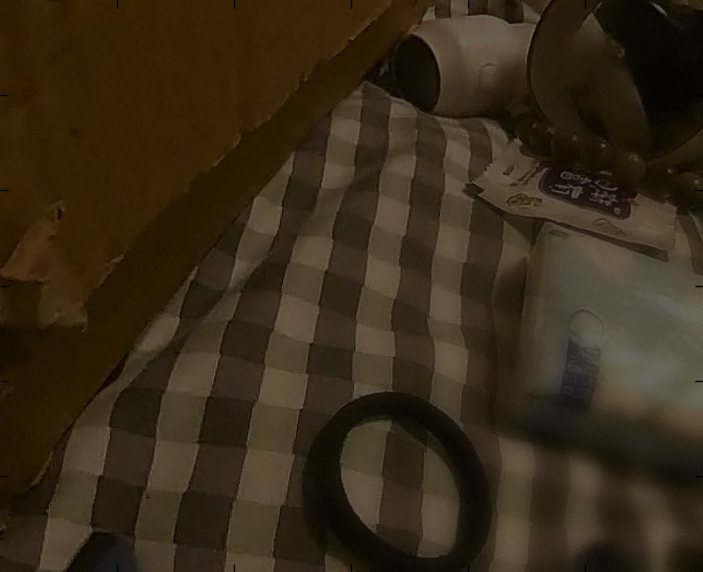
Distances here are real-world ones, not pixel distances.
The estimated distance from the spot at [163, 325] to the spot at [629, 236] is 14.3 cm.
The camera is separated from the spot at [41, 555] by 11.8 cm.
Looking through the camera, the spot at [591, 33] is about 22.9 cm away.
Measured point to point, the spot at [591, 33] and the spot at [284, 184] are 13.5 cm apart.
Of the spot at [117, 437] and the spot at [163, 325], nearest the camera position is the spot at [117, 437].
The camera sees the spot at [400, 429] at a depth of 15.5 cm.
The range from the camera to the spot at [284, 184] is 19.8 cm.
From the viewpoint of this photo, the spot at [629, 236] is 19.7 cm away.
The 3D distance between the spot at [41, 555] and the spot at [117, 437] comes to 3.2 cm.
